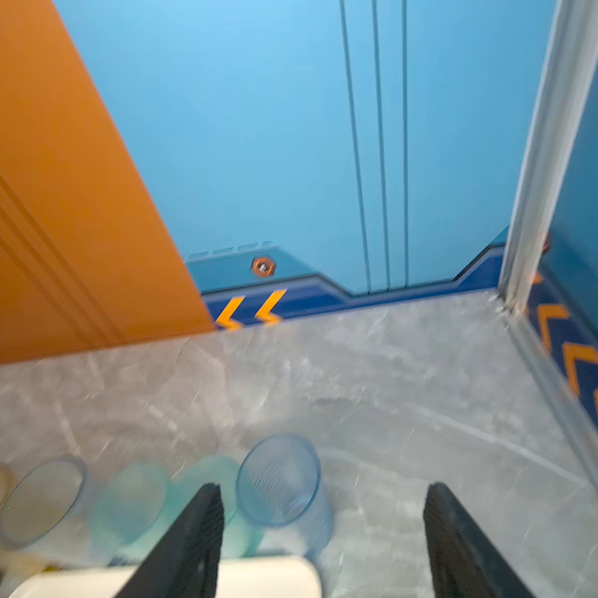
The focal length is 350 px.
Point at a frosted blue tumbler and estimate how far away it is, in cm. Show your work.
Pixel: (300, 525)
Endpoints: (240, 510), (324, 488)
Span in pixels = √((324 - 240)² + (510 - 488)²) = 87 px
Real span ≈ 8.0 cm
Depth = focal length × real span / span in pixels = 350 × 8.0 / 87 = 32.2 cm
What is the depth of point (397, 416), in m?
0.51
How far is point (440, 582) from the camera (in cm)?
8.3
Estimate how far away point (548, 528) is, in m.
0.39
